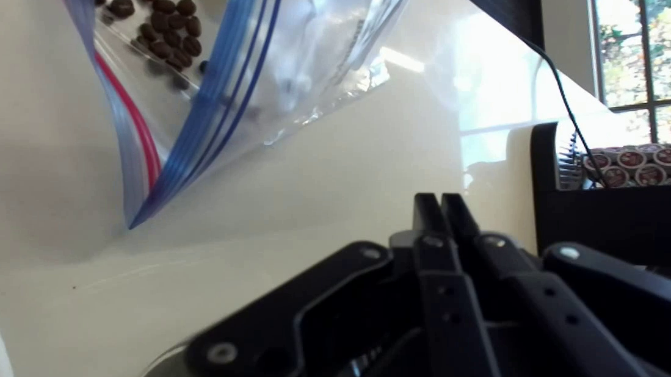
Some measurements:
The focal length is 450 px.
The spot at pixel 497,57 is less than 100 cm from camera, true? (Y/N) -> Y.
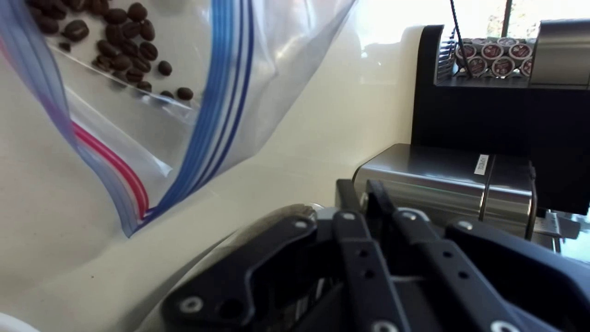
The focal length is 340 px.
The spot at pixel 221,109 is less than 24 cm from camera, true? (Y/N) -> Y.
